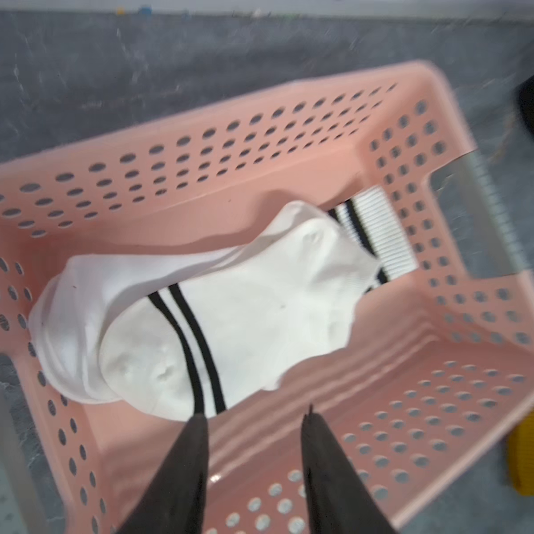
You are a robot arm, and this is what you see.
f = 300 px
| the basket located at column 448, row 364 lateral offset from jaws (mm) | right 151 |
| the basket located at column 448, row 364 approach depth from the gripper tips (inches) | 4.3 |
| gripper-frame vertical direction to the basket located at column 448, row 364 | down |
